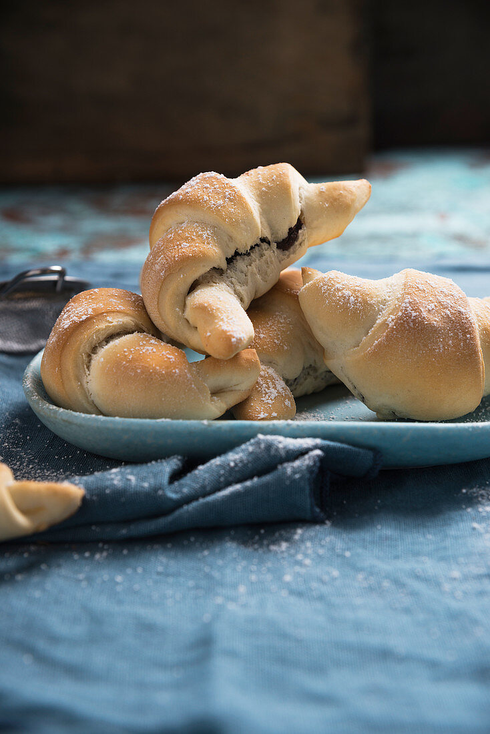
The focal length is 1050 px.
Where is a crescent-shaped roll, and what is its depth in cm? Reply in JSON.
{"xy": [235, 249], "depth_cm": 45.9}
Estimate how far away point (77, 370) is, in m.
0.440
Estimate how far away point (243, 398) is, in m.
0.438
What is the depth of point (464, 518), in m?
0.399
